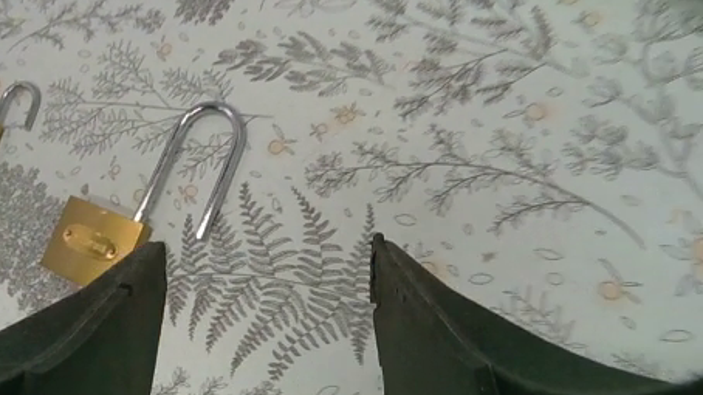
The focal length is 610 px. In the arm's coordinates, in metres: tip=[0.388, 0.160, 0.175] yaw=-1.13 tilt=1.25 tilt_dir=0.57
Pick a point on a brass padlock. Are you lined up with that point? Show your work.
Brass padlock: pixel (92, 239)
Spot straight below the gripper: (388, 327)
Error right in the image ≈ -0.162 m
Error up in the image ≈ 0.052 m
Image right, in the arm's axes = (cos(yaw), sin(yaw)) = (cos(-1.13), sin(-1.13)) = (0.427, -0.904)
Image up, in the arm's axes = (-sin(yaw), cos(yaw)) = (0.904, 0.427)
Move = error right × image right + error up × image up = -0.162 × (0.427, -0.904) + 0.052 × (0.904, 0.427) = (-0.022, 0.169) m
New position = tip + move = (0.388, 0.160) + (-0.022, 0.169) = (0.366, 0.329) m
Length of the move = √((-0.022)² + 0.169²) = 0.170 m
Lined up (within 0.02 m)? 0.170 ≥ 0.02, so no
